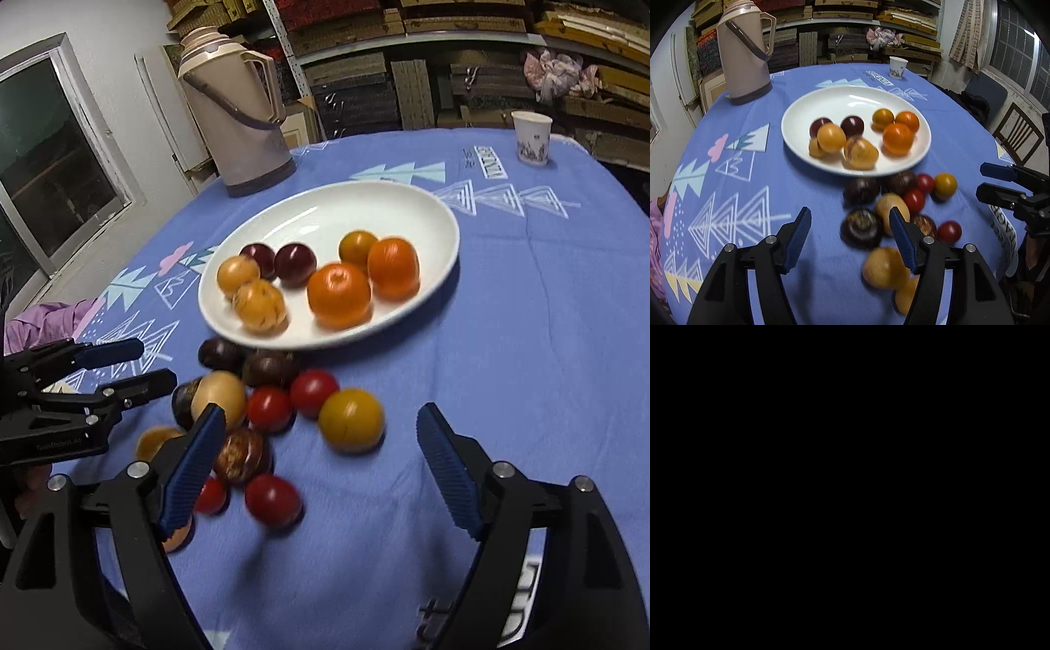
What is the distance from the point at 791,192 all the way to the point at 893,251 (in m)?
0.14

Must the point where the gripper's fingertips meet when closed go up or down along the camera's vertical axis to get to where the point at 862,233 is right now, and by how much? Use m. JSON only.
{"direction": "down", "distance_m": 0.028}

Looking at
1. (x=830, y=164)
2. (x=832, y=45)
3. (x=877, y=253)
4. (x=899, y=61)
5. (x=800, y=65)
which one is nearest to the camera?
(x=877, y=253)

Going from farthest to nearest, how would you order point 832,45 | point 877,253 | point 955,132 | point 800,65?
point 800,65
point 832,45
point 955,132
point 877,253

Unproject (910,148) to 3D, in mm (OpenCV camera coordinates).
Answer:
(88, -31, 215)

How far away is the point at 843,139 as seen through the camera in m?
0.19

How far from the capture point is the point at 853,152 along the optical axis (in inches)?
7.07

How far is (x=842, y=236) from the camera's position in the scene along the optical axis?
159 mm

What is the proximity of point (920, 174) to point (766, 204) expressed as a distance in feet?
0.68

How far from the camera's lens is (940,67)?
1.26 meters

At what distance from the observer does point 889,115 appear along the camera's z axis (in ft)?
0.81

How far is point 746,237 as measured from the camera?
0.14 meters

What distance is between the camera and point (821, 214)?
17.5cm

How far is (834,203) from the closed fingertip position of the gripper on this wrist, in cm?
5.8

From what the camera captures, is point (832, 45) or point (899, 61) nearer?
point (899, 61)

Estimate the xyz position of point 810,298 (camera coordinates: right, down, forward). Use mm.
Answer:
(-42, 131, 111)

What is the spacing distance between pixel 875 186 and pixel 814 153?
95 millimetres

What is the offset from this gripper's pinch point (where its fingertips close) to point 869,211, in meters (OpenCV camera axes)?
(0.020, 0.010, 0.029)

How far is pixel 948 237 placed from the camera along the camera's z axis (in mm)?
137

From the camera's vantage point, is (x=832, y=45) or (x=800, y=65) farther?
(x=800, y=65)

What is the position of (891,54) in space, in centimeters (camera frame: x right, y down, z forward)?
(37.8, -106.7, 109.3)

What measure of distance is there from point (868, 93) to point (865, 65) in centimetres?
41.9

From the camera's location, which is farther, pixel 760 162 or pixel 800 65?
pixel 800 65

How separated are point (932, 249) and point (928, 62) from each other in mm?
1886

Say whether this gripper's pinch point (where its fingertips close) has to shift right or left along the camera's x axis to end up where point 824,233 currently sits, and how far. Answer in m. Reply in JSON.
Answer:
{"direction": "left", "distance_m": 0.029}

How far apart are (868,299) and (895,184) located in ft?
0.43

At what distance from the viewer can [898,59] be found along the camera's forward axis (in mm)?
459
